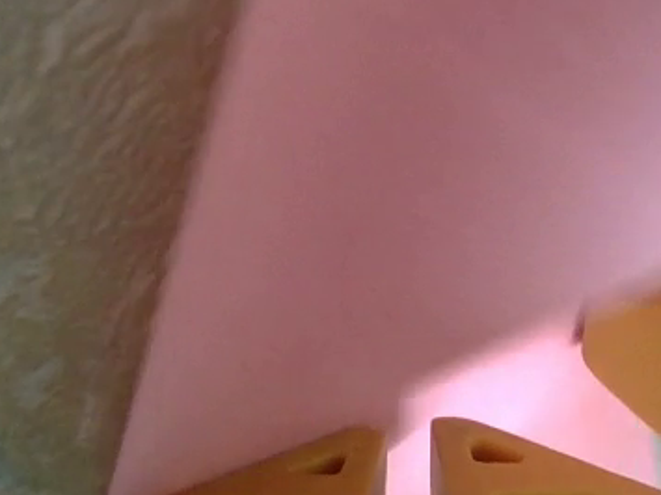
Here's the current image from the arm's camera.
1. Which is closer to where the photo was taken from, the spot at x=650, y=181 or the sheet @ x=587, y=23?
sheet @ x=587, y=23
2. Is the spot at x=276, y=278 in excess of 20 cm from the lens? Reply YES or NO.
NO
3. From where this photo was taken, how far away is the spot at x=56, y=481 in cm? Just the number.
6.7
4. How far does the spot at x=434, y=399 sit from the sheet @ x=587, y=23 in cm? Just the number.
5.4
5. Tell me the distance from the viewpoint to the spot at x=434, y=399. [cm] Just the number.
10.3
